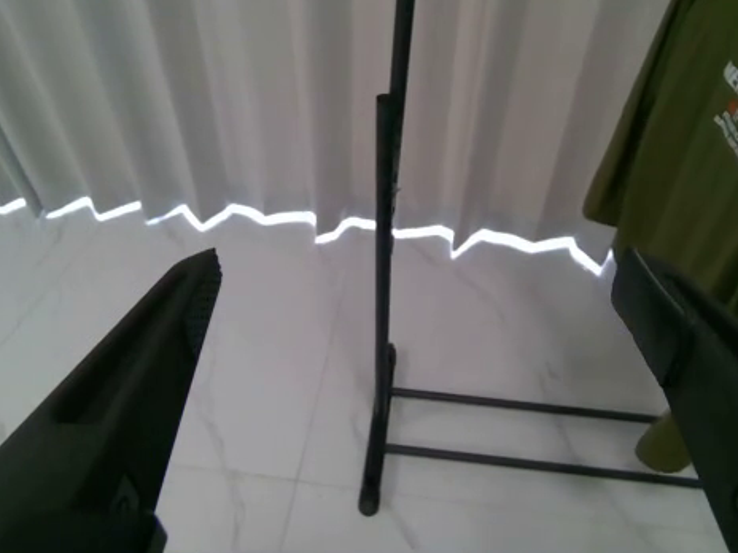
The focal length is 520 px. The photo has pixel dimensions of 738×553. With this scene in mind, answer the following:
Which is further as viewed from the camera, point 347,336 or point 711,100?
point 347,336

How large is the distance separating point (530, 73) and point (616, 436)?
866 mm

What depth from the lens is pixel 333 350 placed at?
51.41 inches

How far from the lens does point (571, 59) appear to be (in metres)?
1.197

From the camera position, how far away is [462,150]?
1397mm

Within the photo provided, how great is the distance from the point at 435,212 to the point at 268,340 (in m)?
0.627

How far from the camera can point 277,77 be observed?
1.310 m

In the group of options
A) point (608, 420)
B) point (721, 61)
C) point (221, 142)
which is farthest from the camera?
point (221, 142)

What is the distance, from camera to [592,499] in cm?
103.9

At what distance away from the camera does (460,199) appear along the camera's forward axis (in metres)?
1.489

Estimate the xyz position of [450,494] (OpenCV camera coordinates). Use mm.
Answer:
(167, 443, 1042)

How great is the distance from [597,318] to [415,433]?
610 millimetres

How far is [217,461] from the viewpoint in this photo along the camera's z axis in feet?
3.568

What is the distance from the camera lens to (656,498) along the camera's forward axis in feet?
3.422

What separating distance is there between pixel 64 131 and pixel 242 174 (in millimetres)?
503

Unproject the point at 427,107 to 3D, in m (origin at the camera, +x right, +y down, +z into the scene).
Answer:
(0.152, -0.439, 1.342)

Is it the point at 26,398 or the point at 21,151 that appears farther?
the point at 21,151

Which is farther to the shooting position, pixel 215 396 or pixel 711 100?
pixel 215 396

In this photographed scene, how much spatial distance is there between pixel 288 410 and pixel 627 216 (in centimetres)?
80.4

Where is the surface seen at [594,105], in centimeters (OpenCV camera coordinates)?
(55.5, -42.2, 126.6)

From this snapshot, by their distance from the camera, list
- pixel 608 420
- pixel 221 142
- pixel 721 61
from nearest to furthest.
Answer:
pixel 721 61 < pixel 608 420 < pixel 221 142

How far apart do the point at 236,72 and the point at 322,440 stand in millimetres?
947

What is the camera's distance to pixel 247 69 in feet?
4.345
